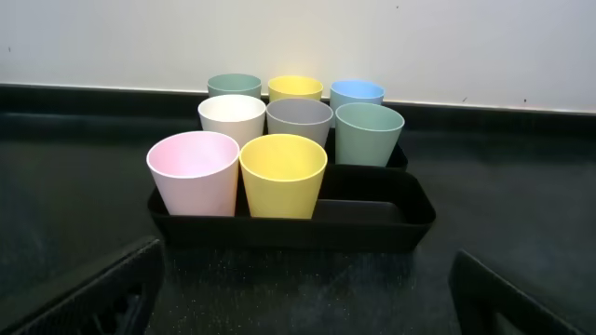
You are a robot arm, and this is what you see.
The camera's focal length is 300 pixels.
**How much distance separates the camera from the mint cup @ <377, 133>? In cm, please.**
31.5 centimetres

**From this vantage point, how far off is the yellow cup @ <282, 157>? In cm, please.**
29.3 centimetres

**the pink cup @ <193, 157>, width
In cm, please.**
6.7 centimetres

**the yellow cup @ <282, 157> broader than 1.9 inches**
yes

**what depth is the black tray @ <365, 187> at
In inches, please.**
13.0 inches

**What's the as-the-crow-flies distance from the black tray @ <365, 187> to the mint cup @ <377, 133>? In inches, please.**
2.4 inches

